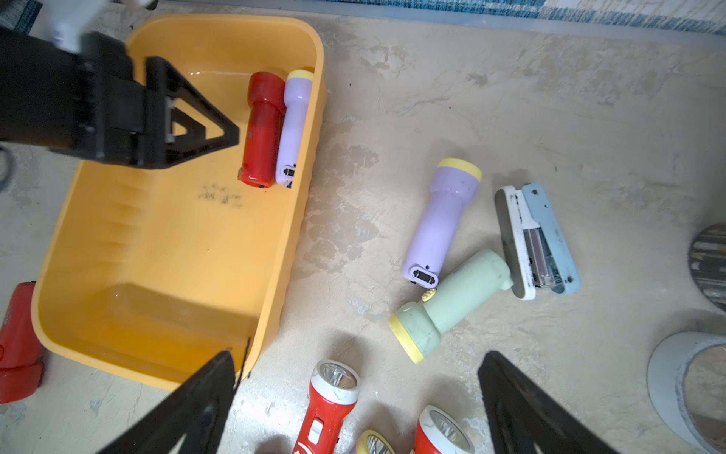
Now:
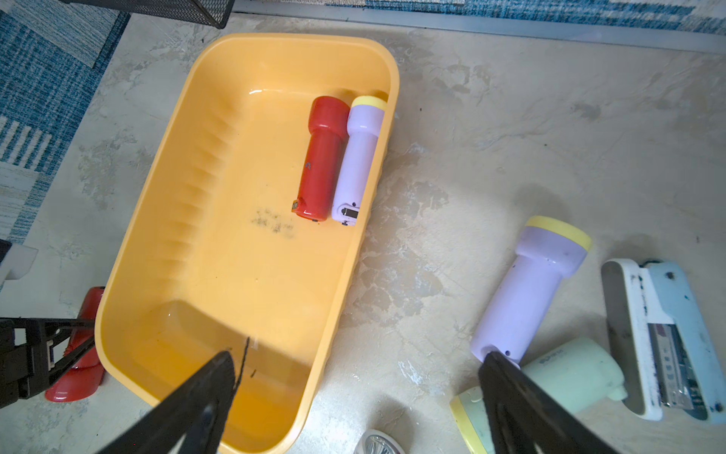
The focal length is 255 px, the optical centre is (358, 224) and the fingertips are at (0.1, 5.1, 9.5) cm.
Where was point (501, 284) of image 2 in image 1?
[422, 218]
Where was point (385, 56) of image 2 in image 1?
[311, 33]
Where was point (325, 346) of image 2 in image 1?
[271, 296]
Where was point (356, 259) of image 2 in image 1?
[297, 215]
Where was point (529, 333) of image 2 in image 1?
[443, 249]
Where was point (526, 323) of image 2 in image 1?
[439, 241]
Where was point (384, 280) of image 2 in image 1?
[329, 233]
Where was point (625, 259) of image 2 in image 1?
[508, 186]
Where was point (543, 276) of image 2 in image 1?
[450, 205]
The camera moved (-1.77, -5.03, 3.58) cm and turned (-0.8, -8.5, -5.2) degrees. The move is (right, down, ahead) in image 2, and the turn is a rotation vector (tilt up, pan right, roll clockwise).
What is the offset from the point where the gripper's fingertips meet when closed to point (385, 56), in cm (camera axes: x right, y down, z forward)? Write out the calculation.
Same point in image 1: (311, 33)
Lens distortion: small, but non-square pixels can throw off triangulation
Depth ≈ 23.6 cm
Right of the camera ≈ 2.4 cm
Down from the camera ≈ -14.5 cm
Offset = (right, down, depth) − fingertips = (2.4, -14.5, 23.6) − (0.1, 5.1, 9.5) = (2.3, -19.6, 14.1) cm
Between the fingers? no
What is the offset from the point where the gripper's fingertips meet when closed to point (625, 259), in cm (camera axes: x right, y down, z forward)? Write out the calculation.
Same point in image 1: (508, 186)
Lens distortion: small, but non-square pixels can throw off triangulation
Depth ≈ 19.9 cm
Right of the camera ≈ 20.9 cm
Down from the camera ≈ 2.5 cm
Offset = (right, down, depth) − fingertips = (20.9, 2.5, 19.9) − (0.1, 5.1, 9.5) = (20.8, -2.6, 10.4) cm
Between the fingers? no
